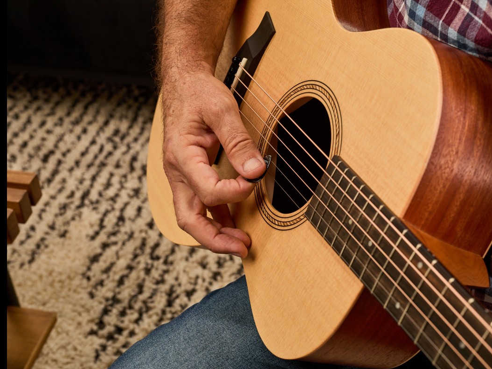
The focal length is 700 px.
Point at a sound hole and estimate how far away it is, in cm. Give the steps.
Location: (298, 154)
Opposite edges: (285, 212), (311, 99)
Size in the image = √((311 - 285)² + (212 - 99)²) = 116 px
True size ≈ 11.0 cm
Distance = focal length · true size / size in the image = 700 · 11.0 / 116 = 66.4 cm
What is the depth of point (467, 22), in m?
0.563
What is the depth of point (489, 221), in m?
0.534
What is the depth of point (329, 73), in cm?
61.2
